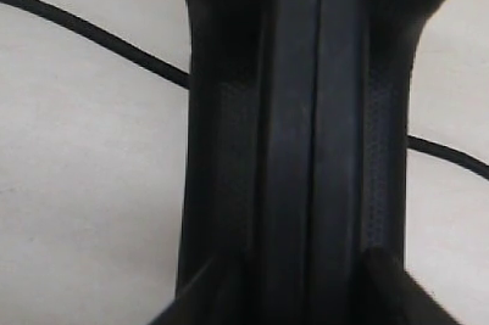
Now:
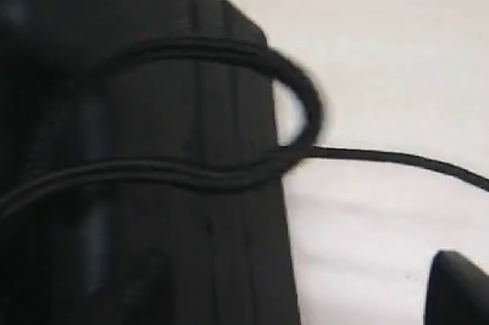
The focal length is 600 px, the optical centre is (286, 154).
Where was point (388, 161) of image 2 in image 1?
[435, 158]
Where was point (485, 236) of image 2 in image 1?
out of view
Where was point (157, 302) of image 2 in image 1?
on the gripper
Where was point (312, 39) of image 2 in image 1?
out of view
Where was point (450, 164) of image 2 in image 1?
out of view
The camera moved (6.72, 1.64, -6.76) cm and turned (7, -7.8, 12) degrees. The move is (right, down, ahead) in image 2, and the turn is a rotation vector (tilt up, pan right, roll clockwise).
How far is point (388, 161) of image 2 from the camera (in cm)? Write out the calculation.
In image 1: (435, 158)
Lens distortion: small
With the camera's turn undone = (435, 158) rotated by (-7, 7.8, -12) degrees = (531, 192)
Parallax in x = 531 - 388 = 143 px
Pixels from centre = 531 - 286 = 245 px
Depth = (focal length * move right - pixels from centre * move ahead) / parallax = (600 * 6.72 - 245 * (-6.76)) / 143 = (4032 - (-1656.2)) / 143 = 5688.2 / 143 = 39.8 cm
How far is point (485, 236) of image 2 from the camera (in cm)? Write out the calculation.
In image 1: out of view, so can't triangulate
Depth by eye ≈ 38.4 cm
